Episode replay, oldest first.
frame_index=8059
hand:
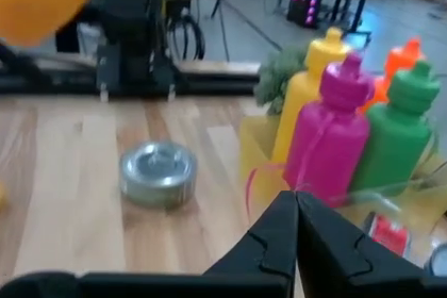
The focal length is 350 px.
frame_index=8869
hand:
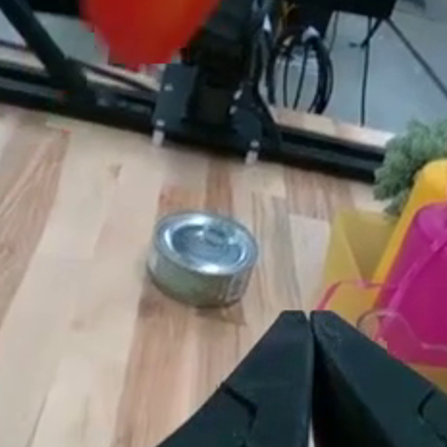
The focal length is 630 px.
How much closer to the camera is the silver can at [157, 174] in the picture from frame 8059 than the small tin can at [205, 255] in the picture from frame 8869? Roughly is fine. 0.11 m
